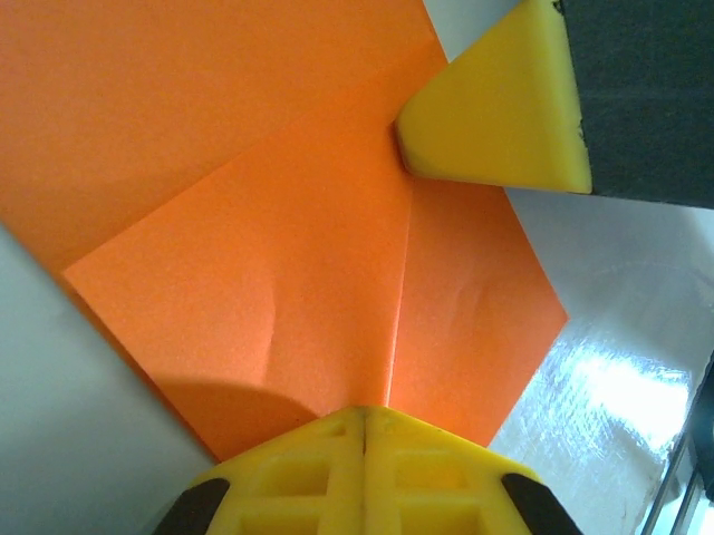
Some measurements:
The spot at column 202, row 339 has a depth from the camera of 7.5 cm.
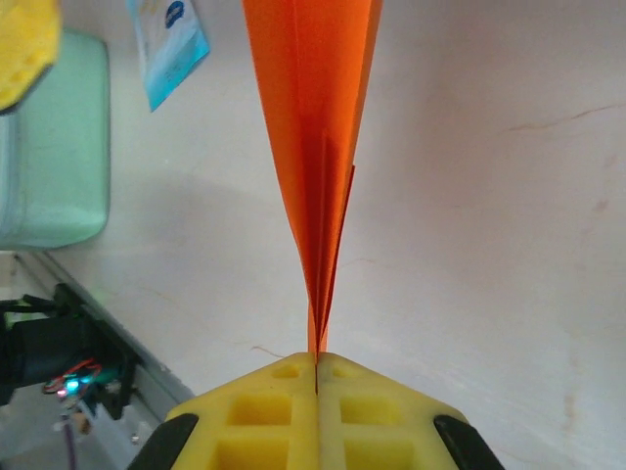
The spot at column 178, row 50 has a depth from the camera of 30.6 cm.
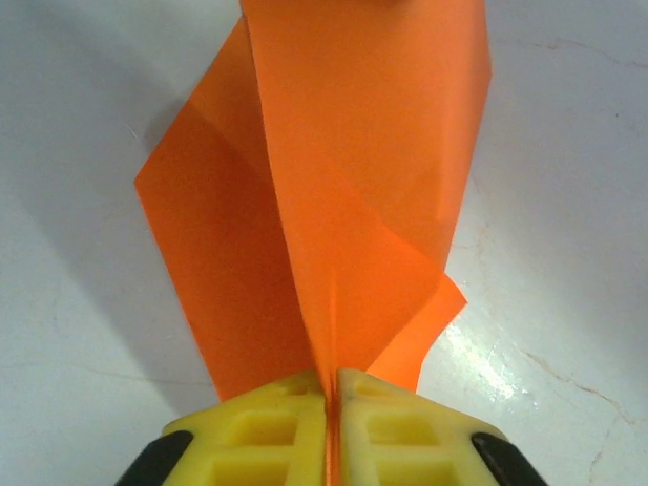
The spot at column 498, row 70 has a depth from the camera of 17.8 cm.
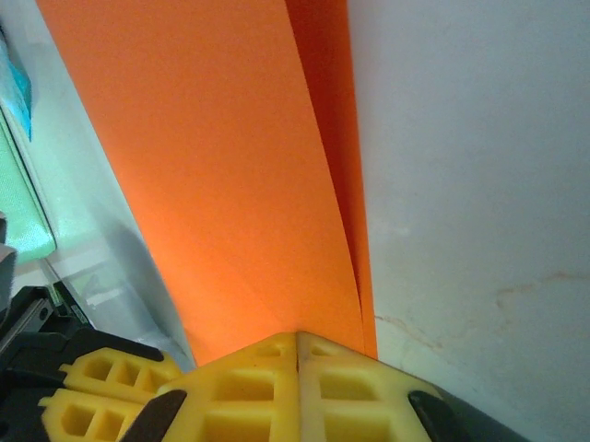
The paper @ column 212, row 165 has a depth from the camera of 9.1 cm.
